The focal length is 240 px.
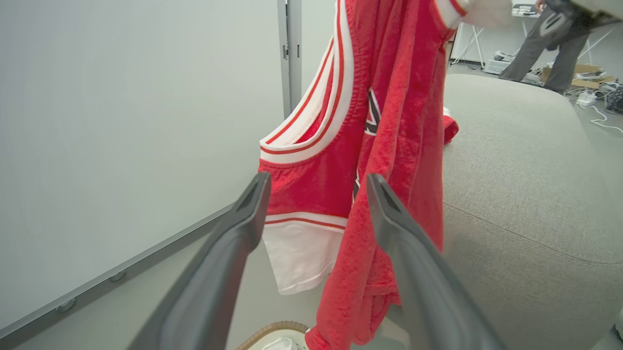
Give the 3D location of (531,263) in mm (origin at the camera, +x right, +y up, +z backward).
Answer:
(298, -135, -309)

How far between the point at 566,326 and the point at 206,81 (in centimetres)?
76.6

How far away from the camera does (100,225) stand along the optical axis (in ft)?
1.584

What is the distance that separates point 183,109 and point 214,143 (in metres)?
0.119

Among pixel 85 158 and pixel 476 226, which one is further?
pixel 85 158

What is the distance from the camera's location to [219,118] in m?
0.603

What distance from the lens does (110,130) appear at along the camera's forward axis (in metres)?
0.439

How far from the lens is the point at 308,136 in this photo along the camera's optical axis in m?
0.204

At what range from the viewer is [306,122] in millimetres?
204

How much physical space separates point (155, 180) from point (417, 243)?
0.614m

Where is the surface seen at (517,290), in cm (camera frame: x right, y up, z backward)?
(28.8, -17.8, -31.8)

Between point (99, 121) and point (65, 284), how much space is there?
365 mm

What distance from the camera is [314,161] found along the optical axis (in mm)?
206

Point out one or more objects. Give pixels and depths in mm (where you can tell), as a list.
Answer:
- seat (511, 170): 393 mm
- hanging jersey (389, 121)

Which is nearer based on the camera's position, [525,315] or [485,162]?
[525,315]

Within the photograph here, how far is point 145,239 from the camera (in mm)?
570

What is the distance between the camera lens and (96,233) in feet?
1.579
